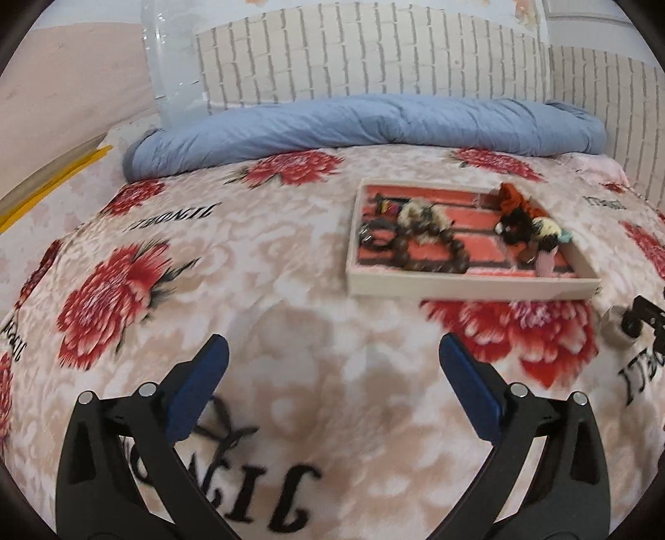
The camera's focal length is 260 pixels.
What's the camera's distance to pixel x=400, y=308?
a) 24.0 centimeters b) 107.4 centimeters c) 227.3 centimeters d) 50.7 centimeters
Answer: a
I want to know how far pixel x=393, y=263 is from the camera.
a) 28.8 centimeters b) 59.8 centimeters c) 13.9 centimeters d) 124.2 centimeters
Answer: a
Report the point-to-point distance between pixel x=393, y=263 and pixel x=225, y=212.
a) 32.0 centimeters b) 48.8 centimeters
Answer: a
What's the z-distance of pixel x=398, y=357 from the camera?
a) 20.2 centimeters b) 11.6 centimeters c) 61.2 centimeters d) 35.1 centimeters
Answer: a
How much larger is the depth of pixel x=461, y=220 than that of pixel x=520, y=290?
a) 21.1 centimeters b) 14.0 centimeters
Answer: b
